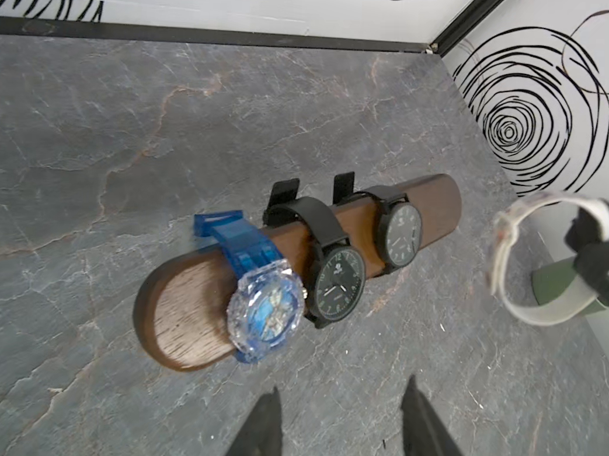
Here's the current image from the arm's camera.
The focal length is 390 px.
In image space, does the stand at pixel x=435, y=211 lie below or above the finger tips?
In the 2D image, the stand at pixel x=435, y=211 is above the finger tips.

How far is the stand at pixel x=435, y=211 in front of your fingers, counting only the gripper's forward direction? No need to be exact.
I'd say 7 in.

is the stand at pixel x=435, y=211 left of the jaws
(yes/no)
No

